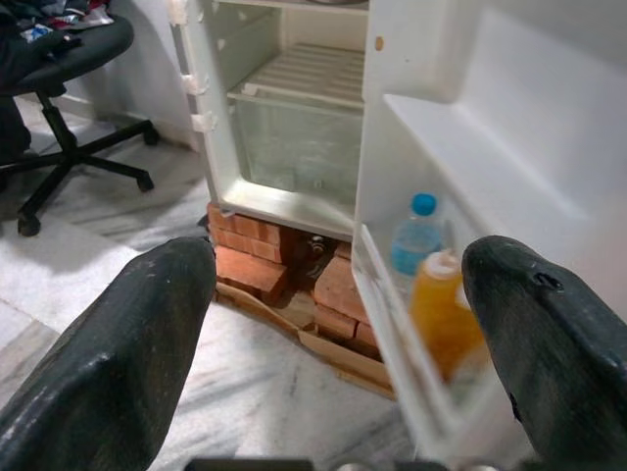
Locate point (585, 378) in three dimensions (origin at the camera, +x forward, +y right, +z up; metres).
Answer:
(0.060, 0.042, -0.022)

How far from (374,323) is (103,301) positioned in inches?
21.79

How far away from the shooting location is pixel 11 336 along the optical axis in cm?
93.6

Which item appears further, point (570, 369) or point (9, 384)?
point (9, 384)

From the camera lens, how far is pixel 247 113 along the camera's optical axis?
829 millimetres

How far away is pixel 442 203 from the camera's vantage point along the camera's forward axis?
0.503 metres

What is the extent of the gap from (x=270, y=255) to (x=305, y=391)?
0.329 m

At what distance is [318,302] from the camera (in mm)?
820

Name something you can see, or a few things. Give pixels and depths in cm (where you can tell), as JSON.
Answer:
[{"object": "blue cap", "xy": [423, 204], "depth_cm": 50.4}, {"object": "orange juice bottle", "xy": [442, 311]}]

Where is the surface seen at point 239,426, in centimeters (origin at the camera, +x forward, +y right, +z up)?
(78.0, -15.0, -37.7)

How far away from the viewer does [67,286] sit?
103.2 cm

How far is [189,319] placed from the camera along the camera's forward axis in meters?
0.081

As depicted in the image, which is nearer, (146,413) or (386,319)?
(146,413)

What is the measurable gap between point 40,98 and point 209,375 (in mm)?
946

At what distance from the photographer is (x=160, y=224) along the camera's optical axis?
118.9 cm

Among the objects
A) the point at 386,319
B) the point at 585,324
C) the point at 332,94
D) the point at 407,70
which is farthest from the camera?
the point at 332,94

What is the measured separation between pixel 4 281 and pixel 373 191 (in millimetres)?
1056

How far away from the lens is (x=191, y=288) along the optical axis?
3.22 inches
